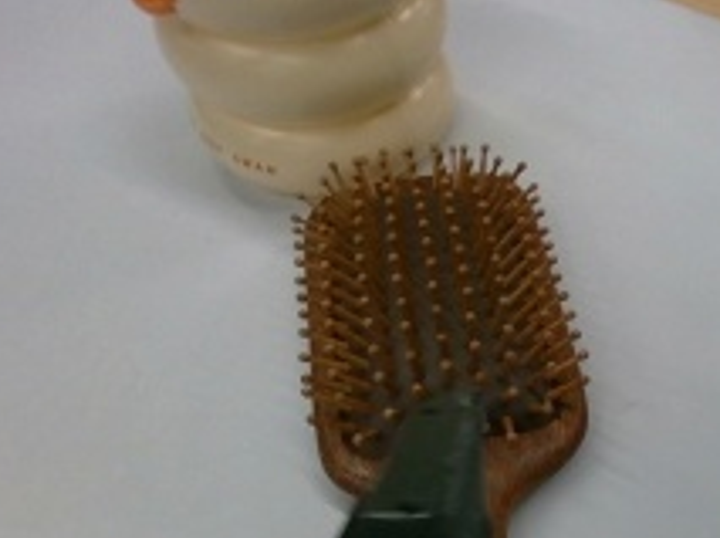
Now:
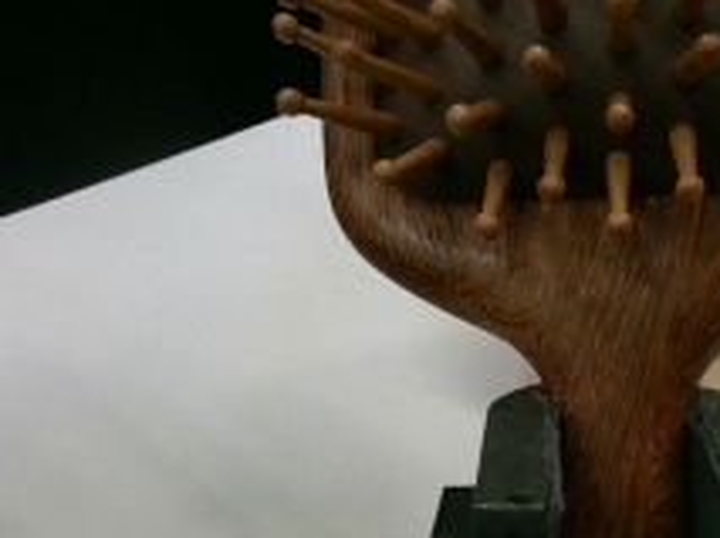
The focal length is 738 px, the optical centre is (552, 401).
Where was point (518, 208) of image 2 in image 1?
moved
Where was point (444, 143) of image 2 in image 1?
moved
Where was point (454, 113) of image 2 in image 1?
moved
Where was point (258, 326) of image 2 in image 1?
out of view
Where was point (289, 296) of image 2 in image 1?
out of view
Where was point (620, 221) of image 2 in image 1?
moved
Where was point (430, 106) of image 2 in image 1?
moved
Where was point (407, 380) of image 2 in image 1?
[78, 158]
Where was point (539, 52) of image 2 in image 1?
moved
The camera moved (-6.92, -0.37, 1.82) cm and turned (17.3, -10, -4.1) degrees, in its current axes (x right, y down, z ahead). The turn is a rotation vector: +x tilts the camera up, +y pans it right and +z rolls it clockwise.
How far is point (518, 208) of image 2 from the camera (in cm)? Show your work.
In image 1: it moved, so can't triangulate
Depth ≈ 9.2 cm
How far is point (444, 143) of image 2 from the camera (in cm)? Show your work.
In image 1: it moved, so can't triangulate
Depth ≈ 9.1 cm
